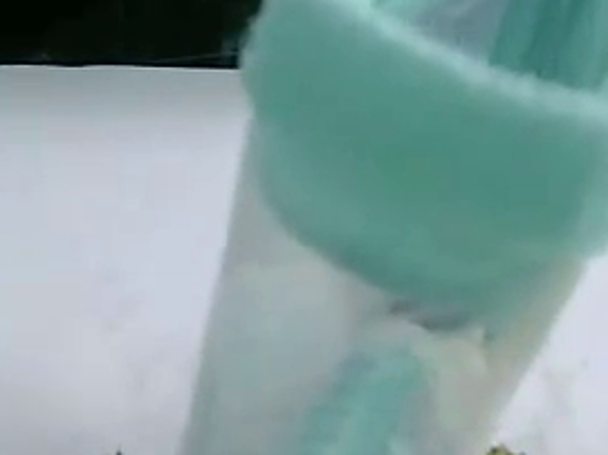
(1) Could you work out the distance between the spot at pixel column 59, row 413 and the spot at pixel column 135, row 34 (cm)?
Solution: 39.5 centimetres
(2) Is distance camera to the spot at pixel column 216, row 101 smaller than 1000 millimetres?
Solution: yes
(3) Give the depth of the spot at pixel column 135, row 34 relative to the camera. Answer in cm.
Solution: 66.2 centimetres
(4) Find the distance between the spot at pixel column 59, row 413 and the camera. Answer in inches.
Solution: 12.4 inches
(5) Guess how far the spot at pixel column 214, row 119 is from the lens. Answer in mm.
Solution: 474 millimetres
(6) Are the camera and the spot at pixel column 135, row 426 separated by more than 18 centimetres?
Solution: yes
